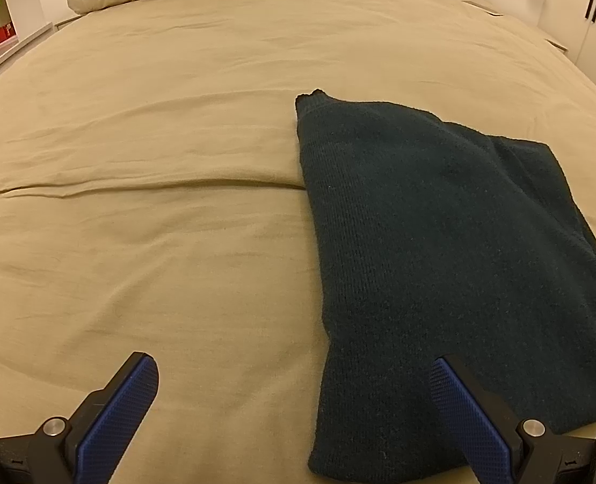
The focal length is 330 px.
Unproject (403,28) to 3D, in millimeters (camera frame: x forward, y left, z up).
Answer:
(641, -247, 508)

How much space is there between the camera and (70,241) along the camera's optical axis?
27.7 centimetres

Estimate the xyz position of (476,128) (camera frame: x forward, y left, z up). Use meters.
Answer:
(0.396, -0.245, 0.161)

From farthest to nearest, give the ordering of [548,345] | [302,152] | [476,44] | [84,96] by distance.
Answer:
[476,44] > [84,96] > [302,152] > [548,345]

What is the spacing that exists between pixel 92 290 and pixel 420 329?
26.6 centimetres

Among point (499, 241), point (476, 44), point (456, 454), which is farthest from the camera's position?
point (476, 44)

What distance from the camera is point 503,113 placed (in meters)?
0.432

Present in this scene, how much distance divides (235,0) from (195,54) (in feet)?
1.423

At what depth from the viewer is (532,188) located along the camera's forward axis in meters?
0.306

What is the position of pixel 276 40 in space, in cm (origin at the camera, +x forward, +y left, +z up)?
(55.2, 4.0, 38.5)

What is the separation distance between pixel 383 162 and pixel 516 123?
30.9 centimetres

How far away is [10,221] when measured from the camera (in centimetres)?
29.4

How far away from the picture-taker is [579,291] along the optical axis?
0.748ft

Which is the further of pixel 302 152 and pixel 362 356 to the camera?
pixel 302 152

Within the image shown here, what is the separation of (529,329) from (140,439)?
304 millimetres

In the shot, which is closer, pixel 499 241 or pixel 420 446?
pixel 420 446

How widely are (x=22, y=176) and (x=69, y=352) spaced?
0.298 m

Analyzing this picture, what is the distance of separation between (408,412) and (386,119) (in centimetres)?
28.1

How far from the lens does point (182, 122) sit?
0.387 m

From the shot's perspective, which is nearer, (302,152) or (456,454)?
(456,454)

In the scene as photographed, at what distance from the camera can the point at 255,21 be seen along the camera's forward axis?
63.3cm

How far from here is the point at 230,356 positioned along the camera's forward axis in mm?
223

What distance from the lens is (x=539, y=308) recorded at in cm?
22.1
